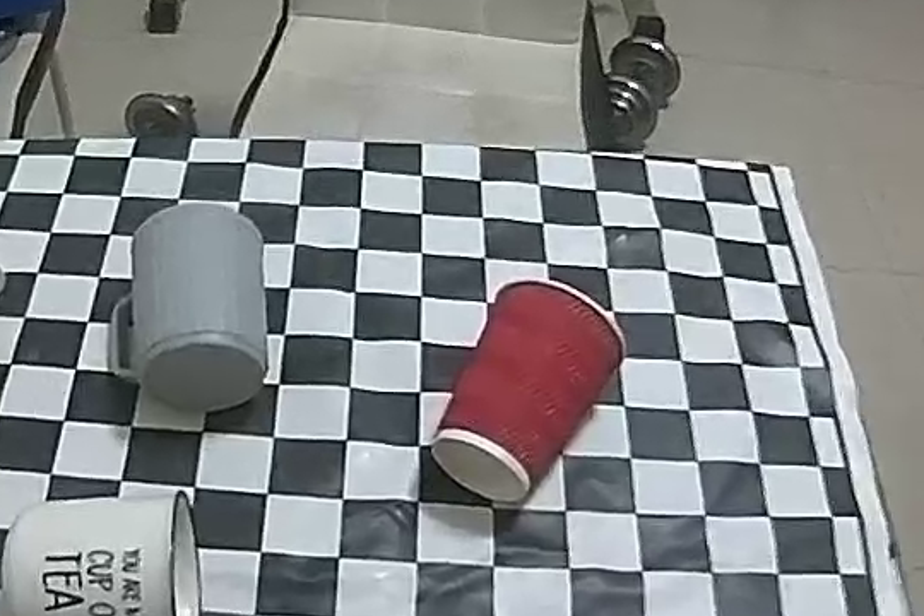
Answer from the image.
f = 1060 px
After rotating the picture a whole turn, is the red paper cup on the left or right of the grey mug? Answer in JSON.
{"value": "right"}
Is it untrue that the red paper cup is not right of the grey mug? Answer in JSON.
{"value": "yes"}
